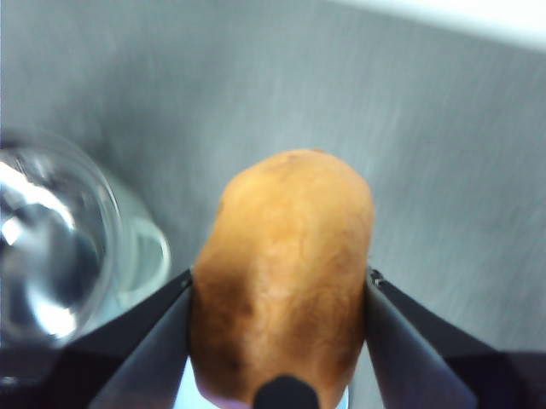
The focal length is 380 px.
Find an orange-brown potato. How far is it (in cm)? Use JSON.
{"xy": [281, 273], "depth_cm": 9.4}
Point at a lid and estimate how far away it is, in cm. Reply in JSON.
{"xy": [51, 247], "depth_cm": 37.2}
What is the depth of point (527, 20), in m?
0.529
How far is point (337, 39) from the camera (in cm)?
54.9
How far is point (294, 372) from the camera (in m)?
0.095
